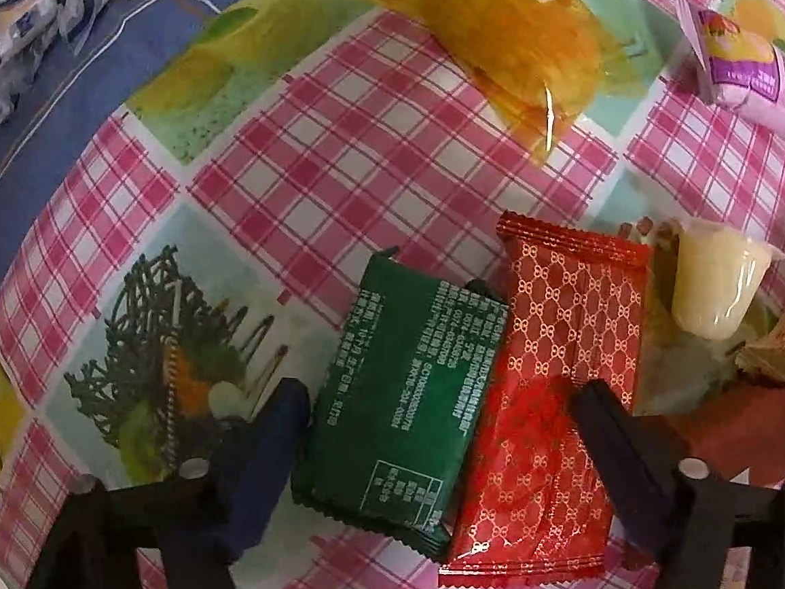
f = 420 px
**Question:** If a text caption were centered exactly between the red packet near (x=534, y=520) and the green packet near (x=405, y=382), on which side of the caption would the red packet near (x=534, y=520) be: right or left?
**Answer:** right

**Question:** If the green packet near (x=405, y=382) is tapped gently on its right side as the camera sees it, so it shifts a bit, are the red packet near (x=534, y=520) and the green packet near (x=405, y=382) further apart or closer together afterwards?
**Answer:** further apart

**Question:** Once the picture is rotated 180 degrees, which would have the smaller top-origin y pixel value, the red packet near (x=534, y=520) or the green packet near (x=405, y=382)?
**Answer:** the red packet

